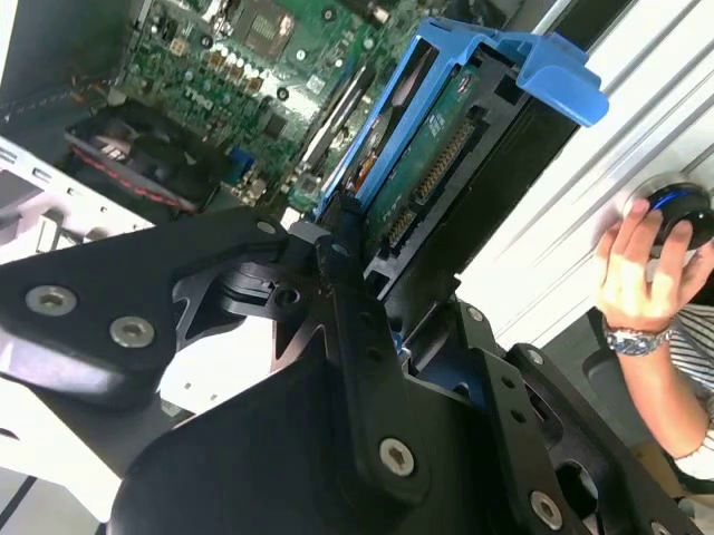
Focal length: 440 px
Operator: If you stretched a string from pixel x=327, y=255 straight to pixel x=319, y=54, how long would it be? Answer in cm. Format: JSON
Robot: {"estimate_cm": 31.3}
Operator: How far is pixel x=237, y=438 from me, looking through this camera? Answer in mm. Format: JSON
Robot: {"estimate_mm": 63}
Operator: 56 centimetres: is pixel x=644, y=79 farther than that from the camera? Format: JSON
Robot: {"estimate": false}
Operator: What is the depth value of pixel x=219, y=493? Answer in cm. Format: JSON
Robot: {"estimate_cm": 5.6}
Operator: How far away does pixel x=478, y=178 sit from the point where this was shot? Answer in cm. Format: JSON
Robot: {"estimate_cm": 11.3}
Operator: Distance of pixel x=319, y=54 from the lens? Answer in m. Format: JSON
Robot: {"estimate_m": 0.370}
